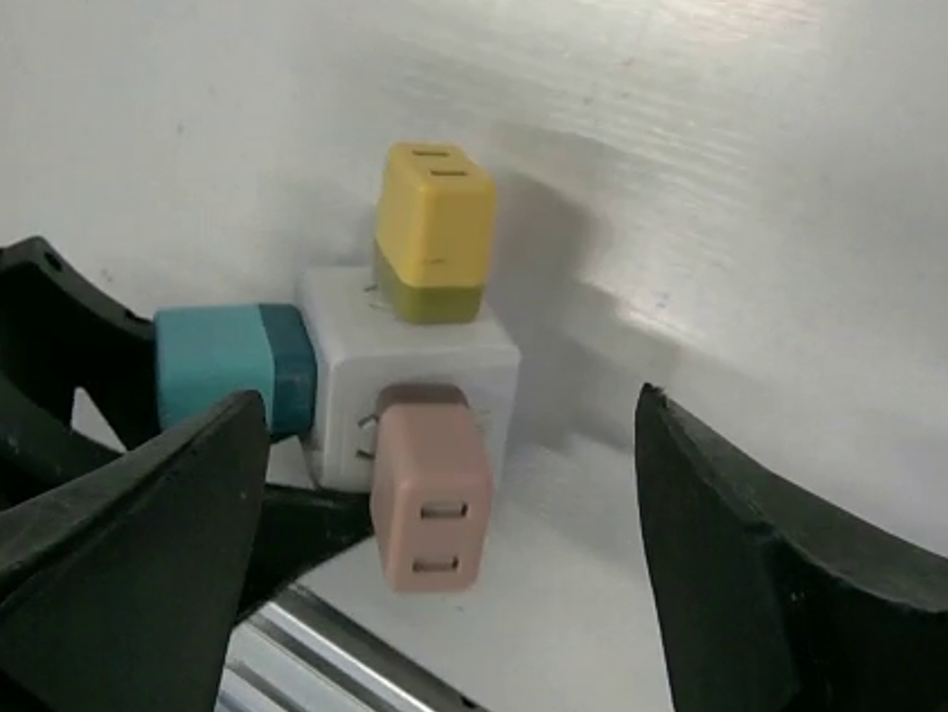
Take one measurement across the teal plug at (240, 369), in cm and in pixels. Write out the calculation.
Actual size ≈ 4.4 cm
Opposite edges: (156, 369), (314, 369)
Apparent size = 314 - 156 = 158 px
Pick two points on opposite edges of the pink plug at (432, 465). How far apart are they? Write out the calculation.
Actual size ≈ 5.5 cm
Opposite edges: (432, 386), (432, 591)
Apparent size = 591 - 386 = 205 px
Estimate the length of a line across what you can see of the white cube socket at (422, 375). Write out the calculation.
Actual size ≈ 5.7 cm
Opposite edges: (318, 379), (516, 373)
Apparent size = sqrt((516 - 318)^2 + (379 - 373)^2) = 198 px
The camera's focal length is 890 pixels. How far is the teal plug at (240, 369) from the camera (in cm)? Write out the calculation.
Distance = focal length * actual size / apparent size = 890 * 4.4 / 158 = 24.8 cm
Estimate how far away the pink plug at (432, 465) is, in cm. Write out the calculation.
Distance = focal length * actual size / apparent size = 890 * 5.5 / 205 = 23.9 cm
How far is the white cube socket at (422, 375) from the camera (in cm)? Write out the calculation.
Distance = focal length * actual size / apparent size = 890 * 5.7 / 198 = 25.6 cm
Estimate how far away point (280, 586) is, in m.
0.27
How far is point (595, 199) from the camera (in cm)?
29.8
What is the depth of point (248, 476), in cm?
14.0
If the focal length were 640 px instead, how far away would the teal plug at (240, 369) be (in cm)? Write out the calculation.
Distance = focal length * actual size / apparent size = 640 * 4.4 / 158 = 17.8 cm
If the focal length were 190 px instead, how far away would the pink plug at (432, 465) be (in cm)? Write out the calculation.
Distance = focal length * actual size / apparent size = 190 * 5.5 / 205 = 5.1 cm
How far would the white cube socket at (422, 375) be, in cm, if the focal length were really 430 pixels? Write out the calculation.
Distance = focal length * actual size / apparent size = 430 * 5.7 / 198 = 12.4 cm
